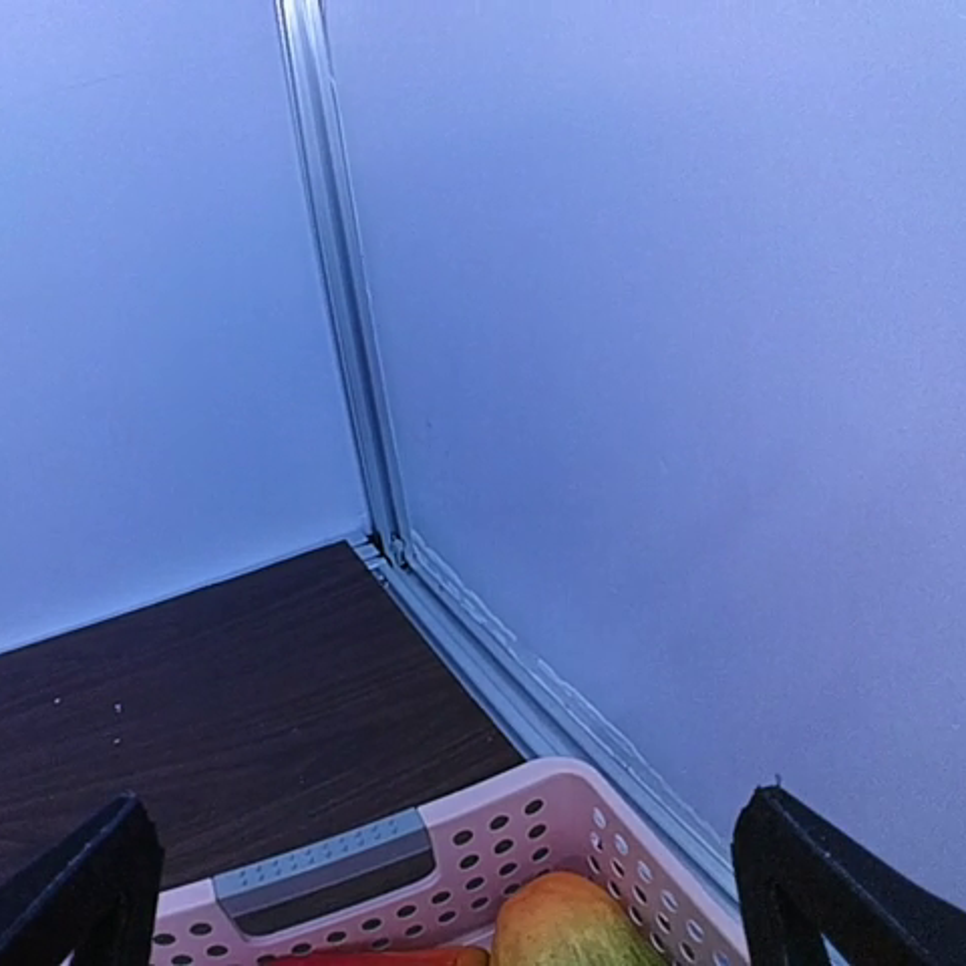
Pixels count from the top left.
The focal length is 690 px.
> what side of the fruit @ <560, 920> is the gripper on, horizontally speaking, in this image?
left
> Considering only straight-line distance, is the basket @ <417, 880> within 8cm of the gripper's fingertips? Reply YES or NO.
NO.
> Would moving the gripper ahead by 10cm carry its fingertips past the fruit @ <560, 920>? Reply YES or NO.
YES.
